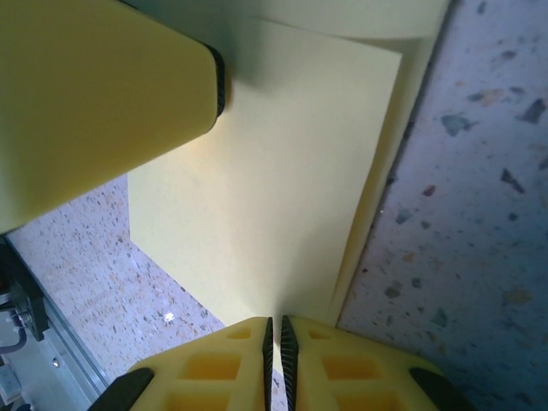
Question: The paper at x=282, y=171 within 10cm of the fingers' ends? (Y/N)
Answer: Y

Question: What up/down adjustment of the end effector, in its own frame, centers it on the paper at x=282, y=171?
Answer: 4.5cm up

